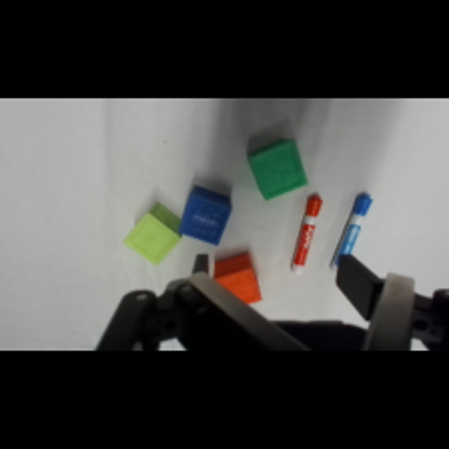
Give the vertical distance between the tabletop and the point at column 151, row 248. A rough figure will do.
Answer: Approximately 5 cm
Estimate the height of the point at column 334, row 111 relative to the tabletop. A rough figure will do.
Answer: Approximately 0 cm
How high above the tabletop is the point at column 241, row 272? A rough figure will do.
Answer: Approximately 5 cm
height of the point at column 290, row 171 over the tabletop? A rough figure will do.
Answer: Approximately 5 cm
